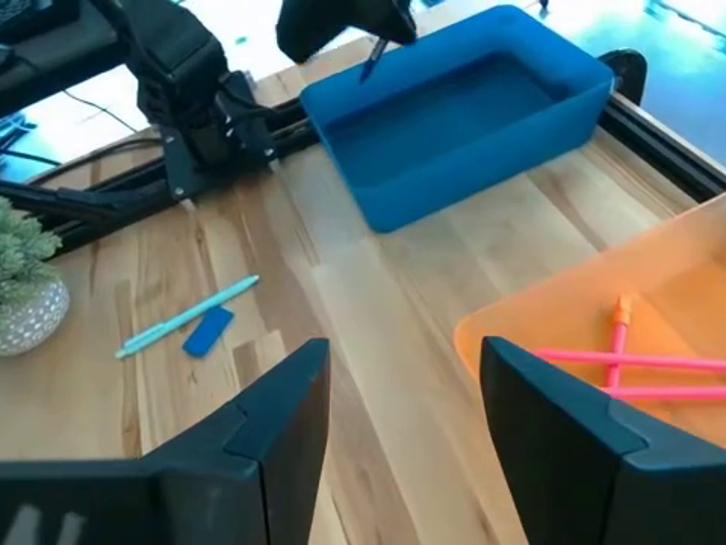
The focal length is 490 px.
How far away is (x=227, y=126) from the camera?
0.532 m

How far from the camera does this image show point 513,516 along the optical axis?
0.989 ft

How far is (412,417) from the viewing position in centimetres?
35.4

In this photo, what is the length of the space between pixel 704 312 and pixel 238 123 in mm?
470

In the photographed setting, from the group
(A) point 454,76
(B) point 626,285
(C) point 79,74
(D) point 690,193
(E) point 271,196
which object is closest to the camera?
(B) point 626,285

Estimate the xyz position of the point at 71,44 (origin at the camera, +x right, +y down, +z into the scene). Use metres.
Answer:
(-0.460, -0.359, 0.771)

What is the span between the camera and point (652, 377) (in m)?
0.330

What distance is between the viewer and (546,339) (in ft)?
1.189

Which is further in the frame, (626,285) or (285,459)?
(626,285)

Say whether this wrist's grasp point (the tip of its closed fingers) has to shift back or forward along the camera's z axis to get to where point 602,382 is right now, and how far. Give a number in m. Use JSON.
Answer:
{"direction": "forward", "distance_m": 0.226}

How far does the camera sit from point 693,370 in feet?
1.074

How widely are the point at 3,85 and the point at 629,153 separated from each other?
86.7 cm

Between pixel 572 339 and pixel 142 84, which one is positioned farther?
pixel 142 84

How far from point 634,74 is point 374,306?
362mm

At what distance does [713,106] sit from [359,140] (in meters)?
1.708

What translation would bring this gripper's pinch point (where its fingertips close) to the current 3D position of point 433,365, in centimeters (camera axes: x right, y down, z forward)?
(4.3, 5.2, 26.6)

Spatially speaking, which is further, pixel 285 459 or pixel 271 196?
pixel 271 196

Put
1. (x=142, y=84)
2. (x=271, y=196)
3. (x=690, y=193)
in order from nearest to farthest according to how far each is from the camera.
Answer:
(x=690, y=193), (x=142, y=84), (x=271, y=196)

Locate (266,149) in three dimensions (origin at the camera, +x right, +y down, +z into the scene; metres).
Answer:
(-0.107, -0.137, 0.546)

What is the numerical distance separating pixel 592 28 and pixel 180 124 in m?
2.245

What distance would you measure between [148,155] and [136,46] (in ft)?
0.738

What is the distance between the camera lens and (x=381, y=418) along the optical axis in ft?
1.178

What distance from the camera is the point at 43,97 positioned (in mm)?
779

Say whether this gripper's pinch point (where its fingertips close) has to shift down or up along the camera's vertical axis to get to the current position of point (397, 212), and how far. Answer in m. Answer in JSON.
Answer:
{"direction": "up", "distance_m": 0.073}

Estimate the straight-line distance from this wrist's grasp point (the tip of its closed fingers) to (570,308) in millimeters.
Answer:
281

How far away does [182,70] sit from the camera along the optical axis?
451 millimetres

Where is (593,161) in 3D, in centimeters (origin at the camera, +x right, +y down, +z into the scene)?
(21.9, -10.6, 46.4)
